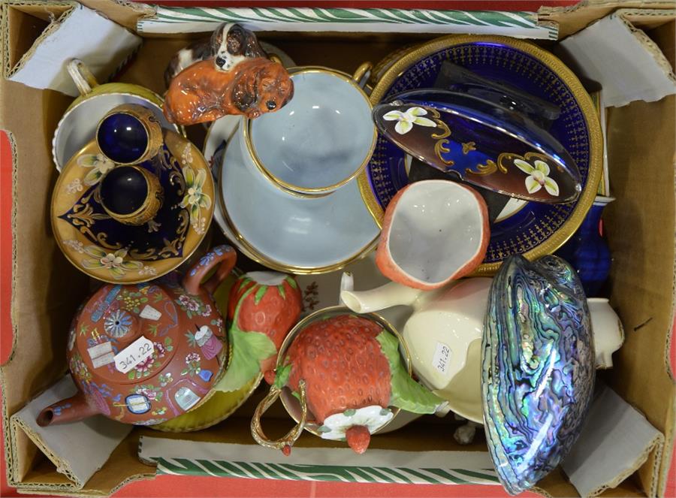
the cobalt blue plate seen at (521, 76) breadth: 8.3 inches
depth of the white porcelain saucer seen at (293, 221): 33.4 inches
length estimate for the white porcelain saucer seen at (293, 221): 5.8 inches
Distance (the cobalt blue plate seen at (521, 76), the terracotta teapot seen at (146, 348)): 15.7 inches
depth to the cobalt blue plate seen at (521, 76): 32.2 inches
